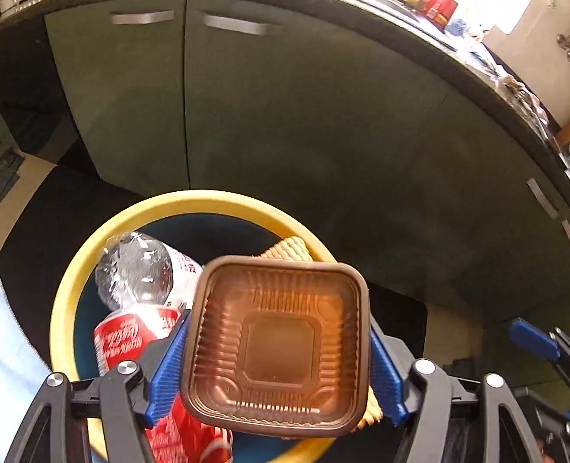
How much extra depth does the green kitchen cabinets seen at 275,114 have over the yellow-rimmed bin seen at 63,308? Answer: 28.2 centimeters
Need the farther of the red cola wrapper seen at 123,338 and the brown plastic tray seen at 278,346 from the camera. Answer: The red cola wrapper
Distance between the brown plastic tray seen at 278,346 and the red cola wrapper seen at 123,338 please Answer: 9.0 centimeters
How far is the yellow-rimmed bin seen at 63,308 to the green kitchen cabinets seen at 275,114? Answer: 40.1 centimeters
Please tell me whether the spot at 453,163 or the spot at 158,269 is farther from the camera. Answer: The spot at 453,163
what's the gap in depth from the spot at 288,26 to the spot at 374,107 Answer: 7.2 centimeters
